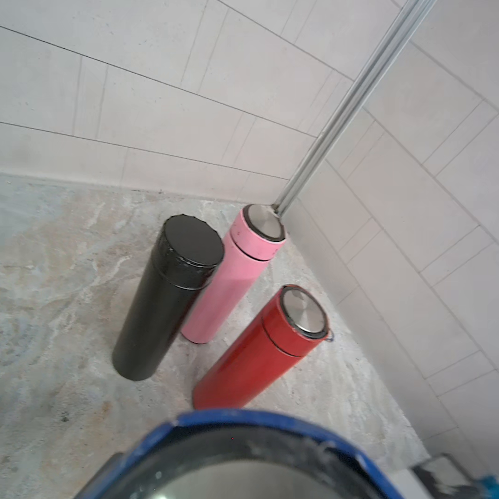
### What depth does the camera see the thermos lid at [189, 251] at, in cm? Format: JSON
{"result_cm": 27.3}

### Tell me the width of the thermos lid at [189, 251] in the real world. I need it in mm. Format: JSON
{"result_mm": 57}

